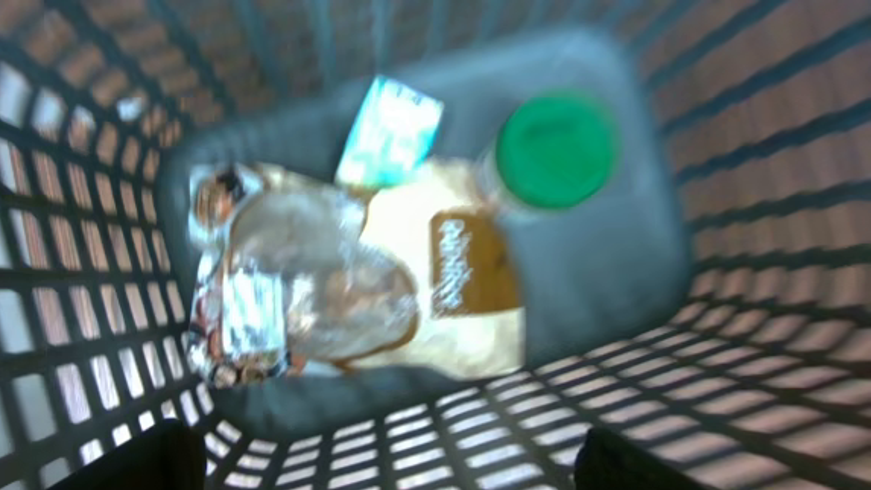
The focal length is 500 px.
**Is the basket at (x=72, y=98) beyond where the jaws end up after a 0.11 m advance along their pointing direction? (Y/N)**
Y

**Must the jaws be moved left so they line up with the basket? (Y/N)**
Y

